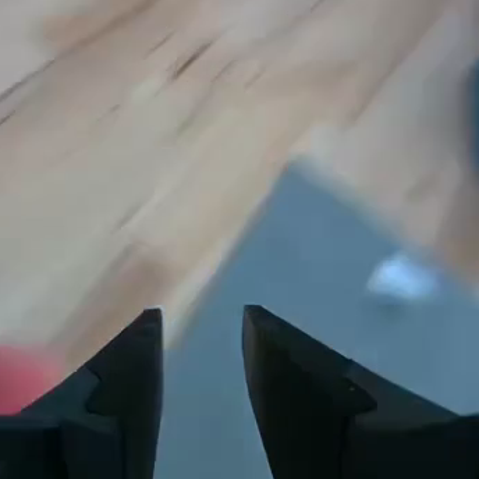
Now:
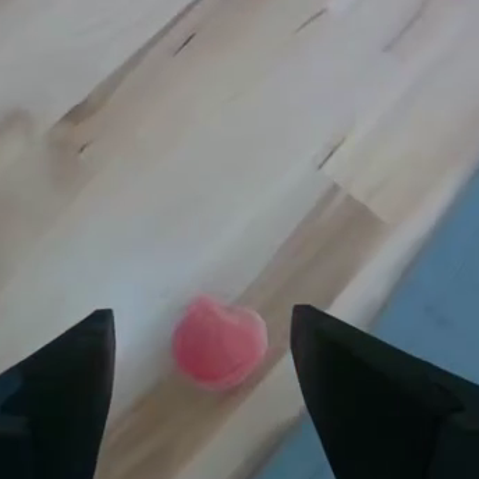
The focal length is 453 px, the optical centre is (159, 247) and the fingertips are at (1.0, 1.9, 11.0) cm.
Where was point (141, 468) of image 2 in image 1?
out of view
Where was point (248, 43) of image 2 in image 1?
[60, 124]
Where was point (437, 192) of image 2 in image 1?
[213, 252]
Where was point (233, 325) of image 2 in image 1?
[33, 370]
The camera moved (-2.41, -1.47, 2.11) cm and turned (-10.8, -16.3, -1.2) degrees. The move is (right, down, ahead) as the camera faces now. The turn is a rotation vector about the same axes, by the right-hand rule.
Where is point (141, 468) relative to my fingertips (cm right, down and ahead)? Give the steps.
Match in image 1: out of view, so can't triangulate
Estimated depth ≈ 15.8 cm
Right of the camera = (x - centre x) * depth / focal length = (141 - 159) * 15.8 / 453 = -0.6 cm
Down from the camera = (y - centre y) * depth / focal length = (468 - 247) * 15.8 / 453 = 7.7 cm
From the fingertips = (right, down, depth) - fingertips = (-0.6, 7.7, 15.8) - (1.0, 1.9, 11.0) = (-1.6, 5.8, 4.8) cm
Between the fingers? no
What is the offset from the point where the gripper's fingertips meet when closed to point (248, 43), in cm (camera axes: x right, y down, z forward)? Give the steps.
Match in image 1: (60, 124)
Lens distortion: small
With the camera's turn undone = (60, 124) rotated by (10.8, 16.3, 1.2) degrees = (192, 29)
Parallax in x = 192 - 248 = -56 px
Pixels from centre = 192 - 159 = 33 px
Depth = (focal length * move right - pixels from centre * move ahead) / parallax = (453 * (-2.41) - 33 * 2.11) / (-56) = (-1091.73 - 69.63) / (-56) = -1161.36 / (-56) = 20.7 cm
Right of the camera = (x - centre x) * depth / focal length = (248 - 159) * 20.7 / 453 = 4.1 cm
Down from the camera = (y - centre y) * depth / focal length = (43 - 247) * 20.7 / 453 = -9.3 cm
From the fingertips = (right, down, depth) - fingertips = (4.1, -9.3, 20.7) - (1.0, 1.9, 11.0) = (3.1, -11.2, 9.7) cm
Between the fingers? no
